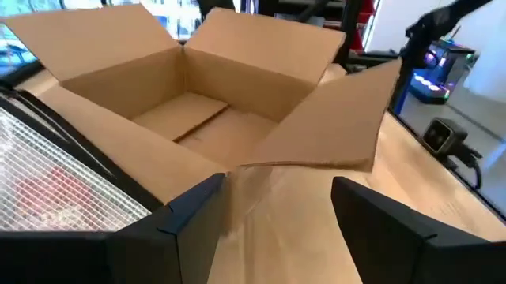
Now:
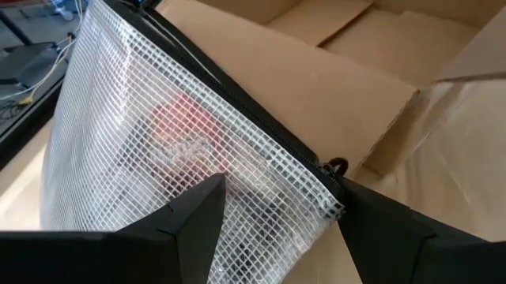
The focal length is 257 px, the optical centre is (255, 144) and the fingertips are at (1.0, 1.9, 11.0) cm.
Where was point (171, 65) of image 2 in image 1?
[51, 148]
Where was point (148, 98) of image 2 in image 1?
[25, 173]
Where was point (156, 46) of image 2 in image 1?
[38, 133]
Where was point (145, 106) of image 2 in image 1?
[21, 179]
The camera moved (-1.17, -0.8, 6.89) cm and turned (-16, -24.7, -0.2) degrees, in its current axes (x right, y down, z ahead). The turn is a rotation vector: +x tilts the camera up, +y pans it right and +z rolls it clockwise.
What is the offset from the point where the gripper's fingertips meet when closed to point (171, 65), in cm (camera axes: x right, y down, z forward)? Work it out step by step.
In image 1: (51, 148)
Lens distortion: small, but the parallax is too slight for a reliable depth
Depth by eye ≈ 12.1 cm
Right of the camera = (x - centre x) · depth / focal length = (171 - 255) · 12.1 / 257 = -4.0 cm
Down from the camera = (y - centre y) · depth / focal length = (65 - 144) · 12.1 / 257 = -3.7 cm
From the fingertips = (right, down, depth) - fingertips = (-4.0, -3.7, 12.1) - (1.0, 1.9, 11.0) = (-5.0, -5.6, 1.1) cm
If I closed now, would that point be between the fingertips? no
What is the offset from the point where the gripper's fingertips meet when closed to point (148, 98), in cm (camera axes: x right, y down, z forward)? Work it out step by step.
In image 1: (25, 173)
Lens distortion: small, but the parallax is too slight for a reliable depth
Depth by eye ≈ 12.7 cm
Right of the camera = (x - centre x) · depth / focal length = (148 - 255) · 12.7 / 257 = -5.3 cm
Down from the camera = (y - centre y) · depth / focal length = (98 - 144) · 12.7 / 257 = -2.3 cm
From the fingertips = (right, down, depth) - fingertips = (-5.3, -2.3, 12.7) - (1.0, 1.9, 11.0) = (-6.3, -4.2, 1.7) cm
If I closed now, would that point be between the fingertips? no
